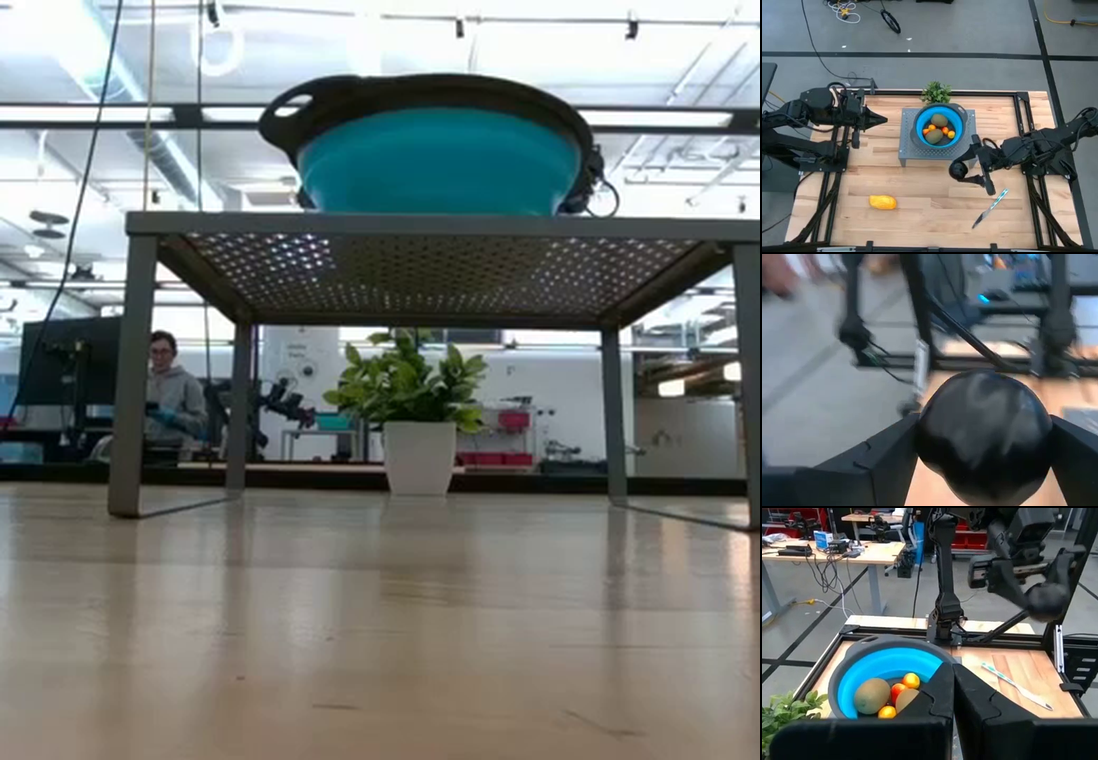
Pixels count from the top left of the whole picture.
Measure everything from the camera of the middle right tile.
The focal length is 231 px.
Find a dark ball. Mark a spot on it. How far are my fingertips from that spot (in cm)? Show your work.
Where the fingertips would meet: pixel (986, 422), depth ≈ 10.9 cm
Dark ball: pixel (983, 434), depth ≈ 7.8 cm
Forward = object depth - fingertip depth = 7.8 - 10.9 = -3.1 cm
Right of the fingertips ≈ -0.4 cm
Down from the fingertips ≈ -0.1 cm
Straight-line distance = √(forward² + right² + down²) = √((-3.1)² + (-0.4)² + (-0.1)²) = 3.1 cm
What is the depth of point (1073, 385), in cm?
61.9
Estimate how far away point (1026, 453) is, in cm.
7.8
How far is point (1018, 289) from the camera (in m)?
1.015
